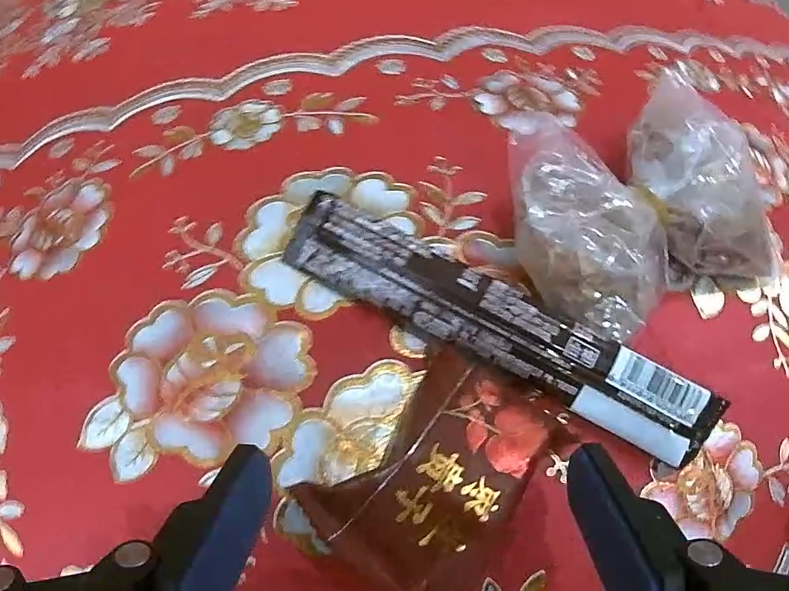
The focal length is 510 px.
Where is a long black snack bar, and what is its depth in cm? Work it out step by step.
Location: (492, 322)
Edge pixels: (486, 364), (523, 292)
Size in pixels = √((523 - 486)² + (364 - 292)²) = 81 px
Real size ≈ 2.3 cm
Distance from the camera = focal length · real size / size in pixels = 510 · 2.3 / 81 = 14.5 cm
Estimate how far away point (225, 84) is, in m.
0.194
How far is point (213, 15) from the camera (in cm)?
21.7
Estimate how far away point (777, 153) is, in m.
0.212
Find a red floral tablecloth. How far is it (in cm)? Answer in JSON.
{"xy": [31, 355], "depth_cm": 13.8}
